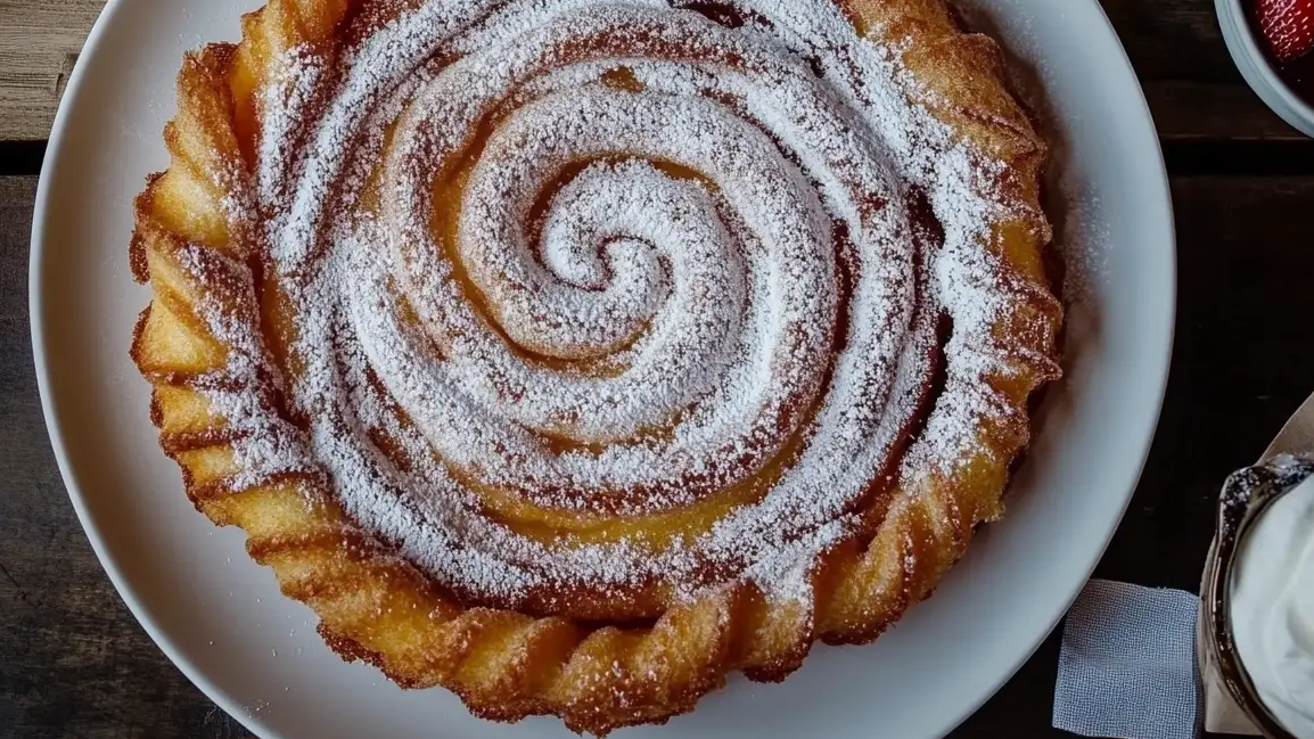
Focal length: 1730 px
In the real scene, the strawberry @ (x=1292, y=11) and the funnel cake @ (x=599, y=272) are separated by 18.1cm, point to point.
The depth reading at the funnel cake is 40.5cm.
